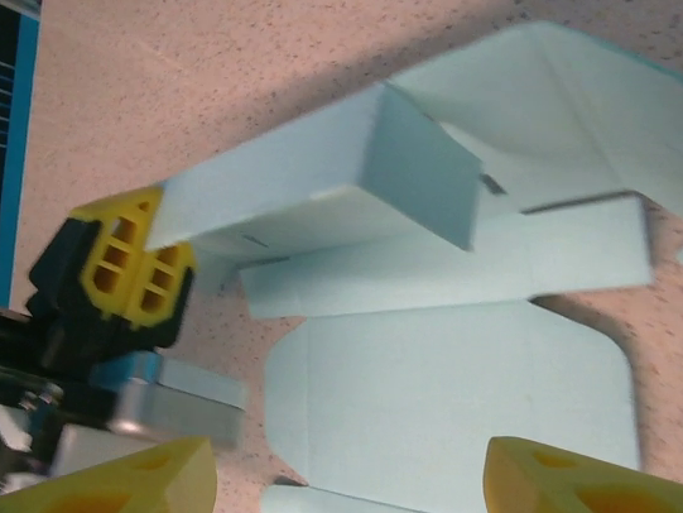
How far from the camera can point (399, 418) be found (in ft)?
0.863

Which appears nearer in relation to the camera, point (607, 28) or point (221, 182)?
point (221, 182)

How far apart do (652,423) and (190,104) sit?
0.384 metres

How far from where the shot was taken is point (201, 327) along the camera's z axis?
0.371 m

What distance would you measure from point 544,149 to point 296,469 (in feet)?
0.770

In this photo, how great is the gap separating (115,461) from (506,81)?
0.131m

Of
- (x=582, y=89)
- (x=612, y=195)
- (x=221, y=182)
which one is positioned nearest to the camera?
(x=582, y=89)

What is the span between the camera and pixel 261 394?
1.068 feet

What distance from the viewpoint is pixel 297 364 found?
1.019 feet

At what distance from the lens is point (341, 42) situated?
32.1 centimetres

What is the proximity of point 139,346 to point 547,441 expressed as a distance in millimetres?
182

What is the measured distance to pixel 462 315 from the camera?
0.819 feet

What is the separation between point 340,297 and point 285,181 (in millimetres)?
149

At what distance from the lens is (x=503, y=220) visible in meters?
0.243

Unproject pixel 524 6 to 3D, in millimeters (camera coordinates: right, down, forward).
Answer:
(92, -125, 251)

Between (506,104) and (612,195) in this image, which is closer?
(506,104)

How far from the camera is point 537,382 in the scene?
0.224 meters

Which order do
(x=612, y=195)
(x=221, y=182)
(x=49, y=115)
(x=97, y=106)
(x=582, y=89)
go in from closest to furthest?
(x=582, y=89), (x=221, y=182), (x=612, y=195), (x=97, y=106), (x=49, y=115)

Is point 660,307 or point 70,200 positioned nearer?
point 660,307

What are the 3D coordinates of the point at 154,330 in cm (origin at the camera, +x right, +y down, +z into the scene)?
(-7.8, 3.1, 20.5)

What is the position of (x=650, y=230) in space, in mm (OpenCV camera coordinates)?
(129, -11, 205)

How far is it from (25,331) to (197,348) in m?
0.181

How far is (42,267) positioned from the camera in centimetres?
20.6
